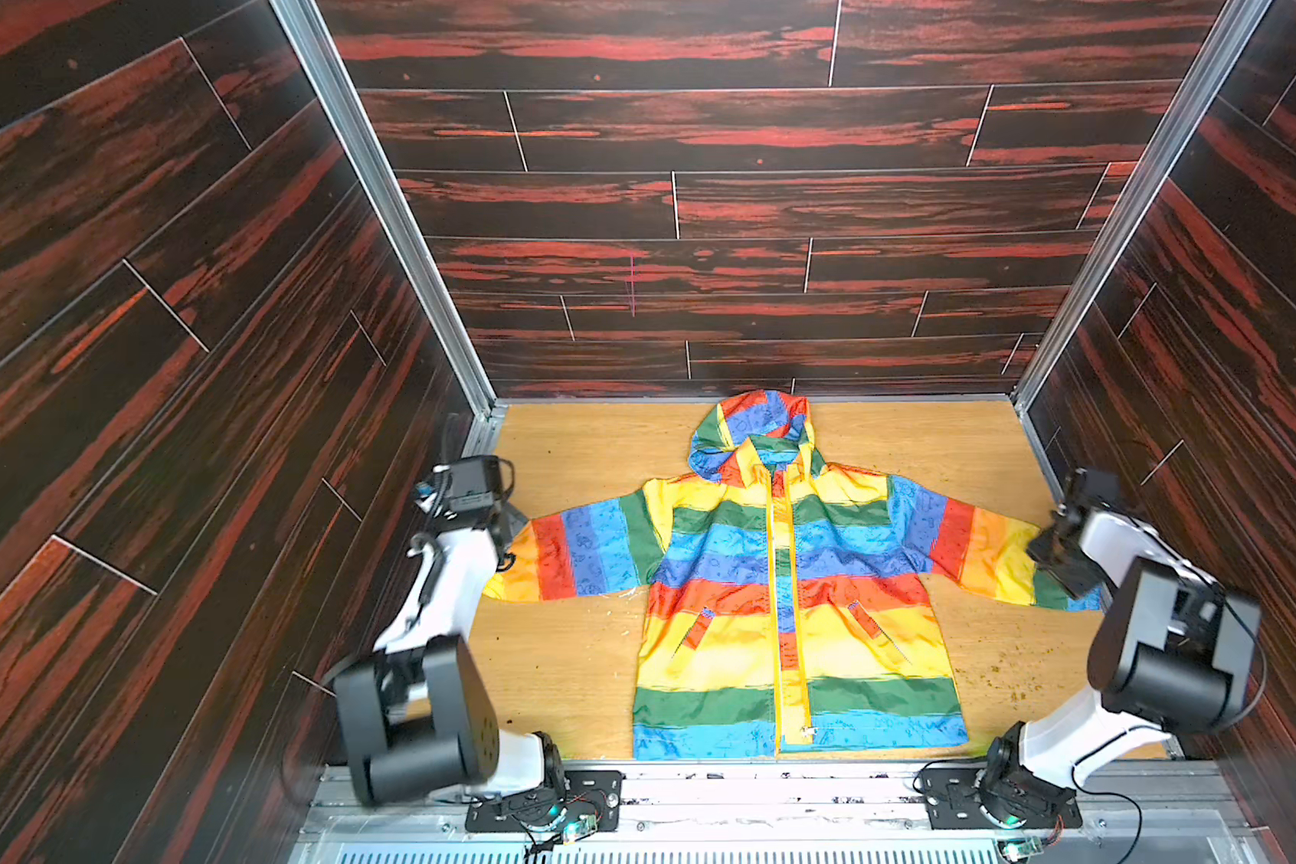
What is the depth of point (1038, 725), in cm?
64.3
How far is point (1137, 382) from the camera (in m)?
0.906
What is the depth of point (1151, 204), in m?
0.890
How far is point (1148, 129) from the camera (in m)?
0.838
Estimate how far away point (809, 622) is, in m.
0.905
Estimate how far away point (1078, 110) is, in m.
0.809
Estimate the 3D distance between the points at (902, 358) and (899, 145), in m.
0.444
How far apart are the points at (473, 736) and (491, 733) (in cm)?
1.6
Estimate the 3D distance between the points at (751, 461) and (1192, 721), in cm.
73.6
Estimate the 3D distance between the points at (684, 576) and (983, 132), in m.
0.829
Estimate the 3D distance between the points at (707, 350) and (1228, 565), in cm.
88.8
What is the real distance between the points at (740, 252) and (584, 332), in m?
0.346
